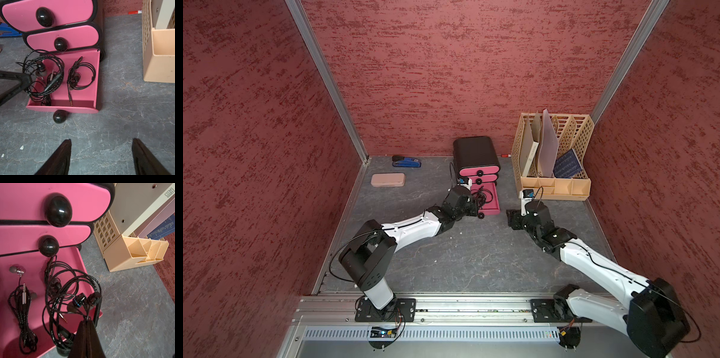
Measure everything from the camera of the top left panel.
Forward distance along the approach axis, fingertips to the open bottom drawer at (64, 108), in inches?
Roughly 4.5 in
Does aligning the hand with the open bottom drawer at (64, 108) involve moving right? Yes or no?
No
